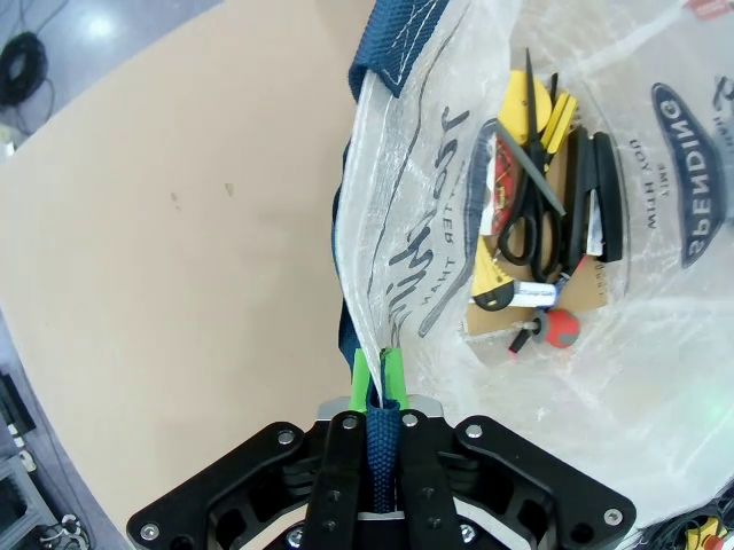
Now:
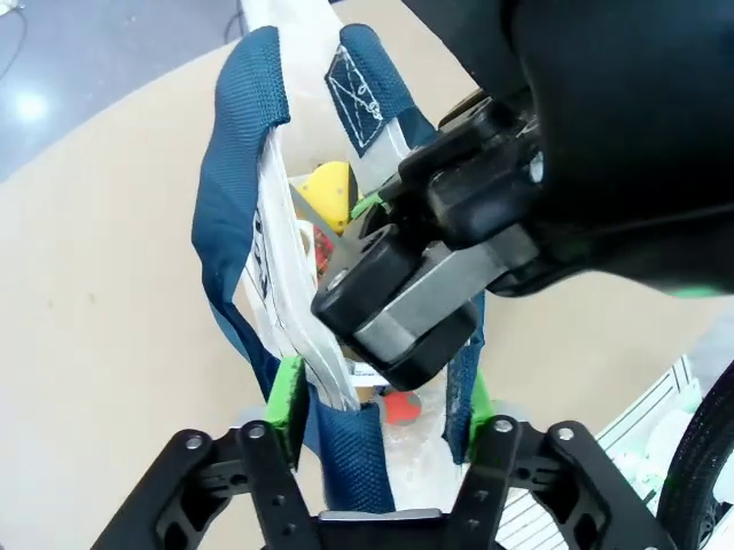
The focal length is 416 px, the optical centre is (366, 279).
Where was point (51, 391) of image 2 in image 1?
[168, 294]
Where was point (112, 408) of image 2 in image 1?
[247, 313]
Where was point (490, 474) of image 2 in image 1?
on the gripper
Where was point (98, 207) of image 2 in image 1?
[243, 91]
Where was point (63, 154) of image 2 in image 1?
[197, 34]
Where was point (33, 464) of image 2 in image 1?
[134, 378]
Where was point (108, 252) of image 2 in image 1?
[255, 139]
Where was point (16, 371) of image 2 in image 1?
[123, 273]
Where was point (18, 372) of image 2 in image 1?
[126, 274]
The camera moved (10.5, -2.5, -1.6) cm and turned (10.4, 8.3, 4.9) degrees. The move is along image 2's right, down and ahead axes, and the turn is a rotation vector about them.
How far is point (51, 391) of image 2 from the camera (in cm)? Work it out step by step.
In image 1: (168, 294)
Lens distortion: too large to triangulate
Depth by eye ≈ 35.4 cm
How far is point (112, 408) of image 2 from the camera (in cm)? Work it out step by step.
In image 1: (247, 313)
Lens distortion: too large to triangulate
Depth by eye ≈ 36.3 cm
